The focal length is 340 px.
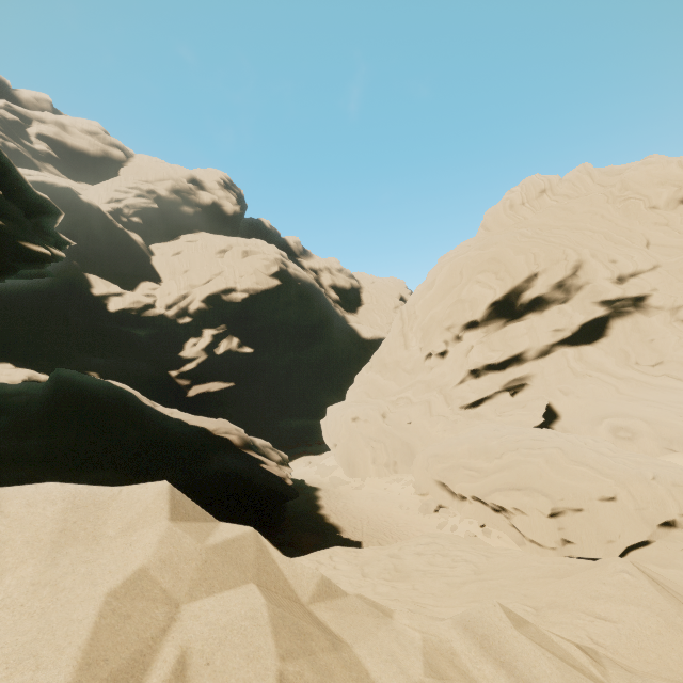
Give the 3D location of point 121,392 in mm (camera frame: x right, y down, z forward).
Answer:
(-12826, 2950, 19875)

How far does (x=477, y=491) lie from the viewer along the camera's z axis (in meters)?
18.8

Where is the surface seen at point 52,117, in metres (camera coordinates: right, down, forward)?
(-58.91, -45.62, 69.69)

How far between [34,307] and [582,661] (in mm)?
56840

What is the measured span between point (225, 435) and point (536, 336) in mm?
24616

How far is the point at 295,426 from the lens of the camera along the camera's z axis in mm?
63656

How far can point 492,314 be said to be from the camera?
93.9ft

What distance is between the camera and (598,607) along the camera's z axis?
3.27 meters

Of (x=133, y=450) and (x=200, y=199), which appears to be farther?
(x=200, y=199)

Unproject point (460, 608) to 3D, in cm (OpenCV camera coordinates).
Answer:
(137, 309, 395)

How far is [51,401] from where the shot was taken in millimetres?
17406

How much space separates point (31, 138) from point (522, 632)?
9468 centimetres

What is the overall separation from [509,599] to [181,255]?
67.4 m

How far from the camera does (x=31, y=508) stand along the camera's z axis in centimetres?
178

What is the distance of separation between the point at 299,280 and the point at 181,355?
26.7 m

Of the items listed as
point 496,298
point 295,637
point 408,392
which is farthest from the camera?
point 408,392

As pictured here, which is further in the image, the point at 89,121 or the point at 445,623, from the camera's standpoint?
the point at 89,121

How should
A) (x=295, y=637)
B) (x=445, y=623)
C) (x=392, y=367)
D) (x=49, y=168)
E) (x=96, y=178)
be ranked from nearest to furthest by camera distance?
(x=295, y=637)
(x=445, y=623)
(x=392, y=367)
(x=49, y=168)
(x=96, y=178)

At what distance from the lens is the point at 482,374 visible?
2920cm

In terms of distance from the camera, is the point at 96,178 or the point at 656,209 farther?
the point at 96,178

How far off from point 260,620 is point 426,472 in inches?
990

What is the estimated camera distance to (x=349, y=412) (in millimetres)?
33500

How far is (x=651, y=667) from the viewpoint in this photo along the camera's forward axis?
2678mm
